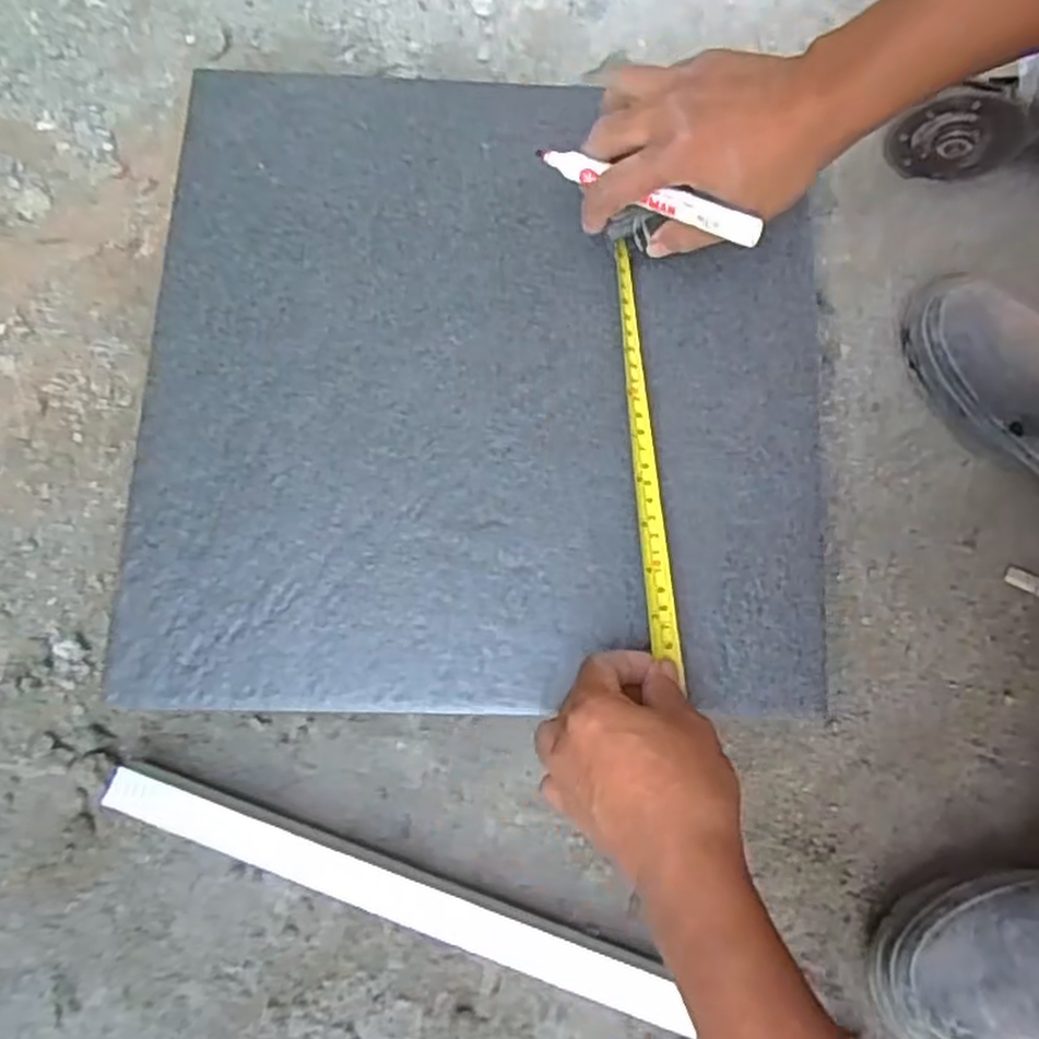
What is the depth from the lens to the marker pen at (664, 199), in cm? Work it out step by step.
Edge pixels: (540, 152), (760, 237)
Real size parallel to the image plane ≈ 13.1 cm
Apparent size = √((760 - 540)² + (237 - 152)²) = 236 px
Focal length ≈ 820 px
Distance = focal length · real size / apparent size = 820 · 13.1 / 236 = 45.5 cm
